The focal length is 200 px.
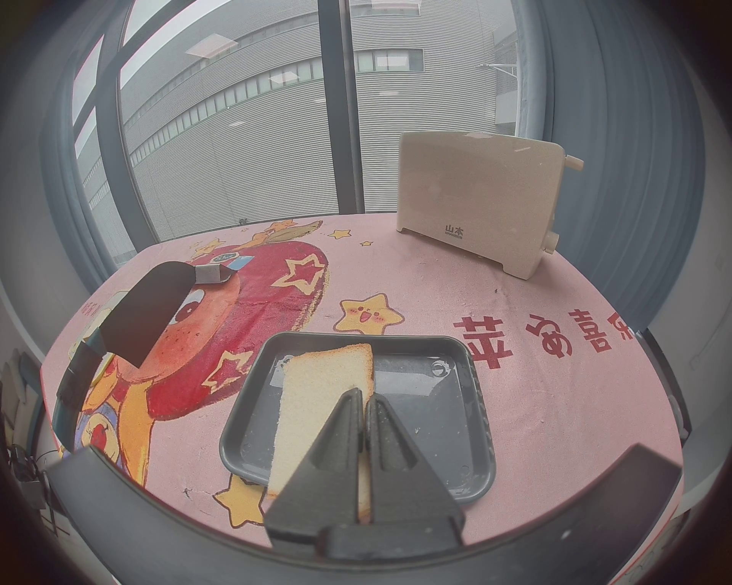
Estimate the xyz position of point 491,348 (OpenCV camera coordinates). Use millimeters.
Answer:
(106, 47, 147)

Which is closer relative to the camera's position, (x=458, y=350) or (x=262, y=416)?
(x=262, y=416)

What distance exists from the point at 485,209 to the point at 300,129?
874 millimetres

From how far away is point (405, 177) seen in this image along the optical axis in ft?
0.880

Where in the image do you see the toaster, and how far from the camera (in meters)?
(480, 198), 0.207 meters

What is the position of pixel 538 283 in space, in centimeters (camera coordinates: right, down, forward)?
(22.0, -1.2, 20.5)

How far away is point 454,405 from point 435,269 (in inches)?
6.57

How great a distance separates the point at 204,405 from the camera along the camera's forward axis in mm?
118

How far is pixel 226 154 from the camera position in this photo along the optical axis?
737 mm

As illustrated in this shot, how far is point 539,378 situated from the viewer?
0.119 metres

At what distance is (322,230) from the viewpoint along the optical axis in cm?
36.6

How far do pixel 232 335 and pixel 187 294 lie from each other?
0.138m

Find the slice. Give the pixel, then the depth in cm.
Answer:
(321,396), 9.0 cm

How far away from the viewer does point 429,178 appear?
24.2cm

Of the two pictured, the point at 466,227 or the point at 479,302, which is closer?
the point at 479,302

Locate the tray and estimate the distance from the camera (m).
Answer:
[449,427], 0.104 m

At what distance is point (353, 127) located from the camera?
0.522 metres

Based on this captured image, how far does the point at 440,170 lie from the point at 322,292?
216mm

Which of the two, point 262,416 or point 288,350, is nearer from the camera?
point 262,416

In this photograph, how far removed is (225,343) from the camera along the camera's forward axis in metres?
0.167
